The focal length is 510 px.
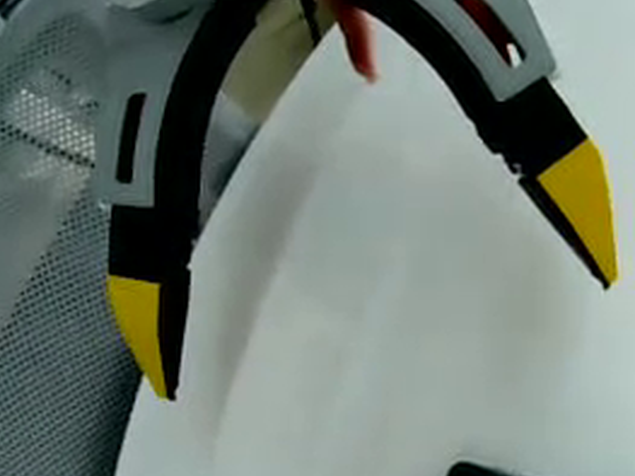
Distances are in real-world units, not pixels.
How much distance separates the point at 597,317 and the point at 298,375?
5.10 inches

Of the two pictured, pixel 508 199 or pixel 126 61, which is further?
pixel 508 199

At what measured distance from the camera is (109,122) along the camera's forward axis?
0.493 feet

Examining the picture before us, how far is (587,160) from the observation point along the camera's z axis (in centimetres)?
13.1

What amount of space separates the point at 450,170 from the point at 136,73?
152 mm

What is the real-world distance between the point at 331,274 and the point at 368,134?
8.0cm

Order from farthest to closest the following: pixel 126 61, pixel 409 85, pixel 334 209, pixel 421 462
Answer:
1. pixel 409 85
2. pixel 334 209
3. pixel 421 462
4. pixel 126 61

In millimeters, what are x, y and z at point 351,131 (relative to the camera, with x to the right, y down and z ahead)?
(15, -57, 273)

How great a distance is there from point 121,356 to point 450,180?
21.0cm

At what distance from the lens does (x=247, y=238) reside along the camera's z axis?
264 millimetres

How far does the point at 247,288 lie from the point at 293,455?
0.08 m

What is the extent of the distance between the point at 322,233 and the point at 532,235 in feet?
0.32

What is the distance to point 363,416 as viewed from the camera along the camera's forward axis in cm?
19.9

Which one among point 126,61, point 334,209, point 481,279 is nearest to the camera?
point 126,61

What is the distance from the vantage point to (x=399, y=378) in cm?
20.1

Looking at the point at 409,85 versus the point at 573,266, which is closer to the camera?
the point at 573,266

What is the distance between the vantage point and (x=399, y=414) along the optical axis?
194mm

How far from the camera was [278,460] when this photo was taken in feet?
0.67

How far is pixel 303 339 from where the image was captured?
22.6cm

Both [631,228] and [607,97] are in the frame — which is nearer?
[631,228]

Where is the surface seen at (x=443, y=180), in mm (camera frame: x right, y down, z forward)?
(57, -28, 237)

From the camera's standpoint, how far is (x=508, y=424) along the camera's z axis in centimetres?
17.5

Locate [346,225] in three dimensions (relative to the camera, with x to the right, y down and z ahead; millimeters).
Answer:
(14, -6, 245)
